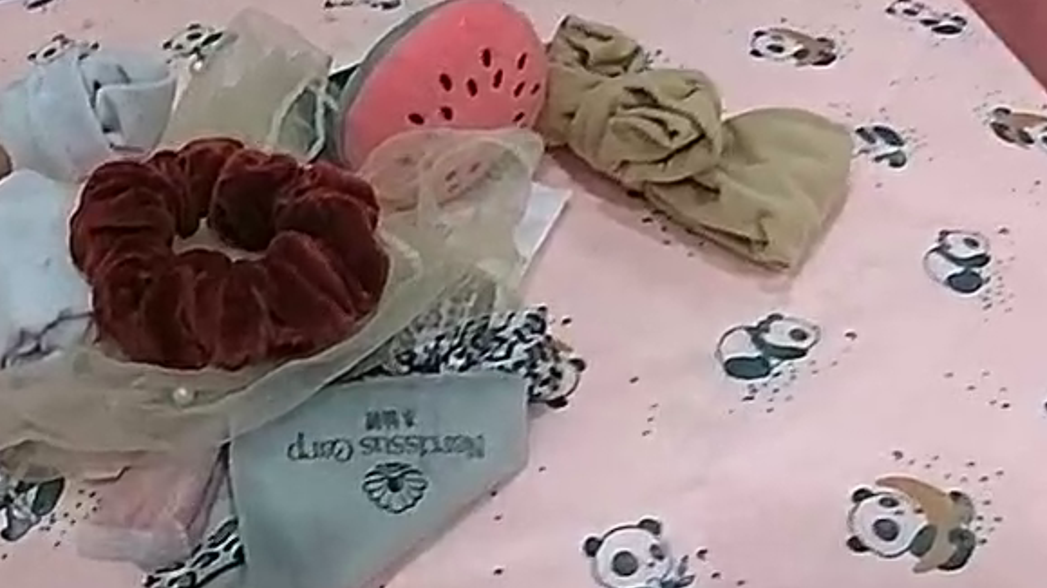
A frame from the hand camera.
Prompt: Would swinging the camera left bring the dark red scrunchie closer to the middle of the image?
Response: yes

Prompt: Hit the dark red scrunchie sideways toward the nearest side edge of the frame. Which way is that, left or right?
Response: left

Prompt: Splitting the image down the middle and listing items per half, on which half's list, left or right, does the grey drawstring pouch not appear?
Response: right

